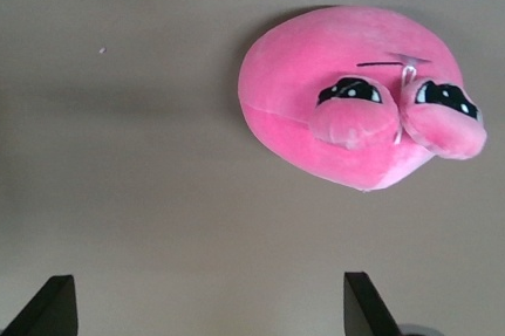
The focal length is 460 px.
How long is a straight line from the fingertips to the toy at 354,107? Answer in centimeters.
15 centimetres.
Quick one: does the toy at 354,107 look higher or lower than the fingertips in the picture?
Higher.
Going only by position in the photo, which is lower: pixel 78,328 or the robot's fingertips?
Pixel 78,328.
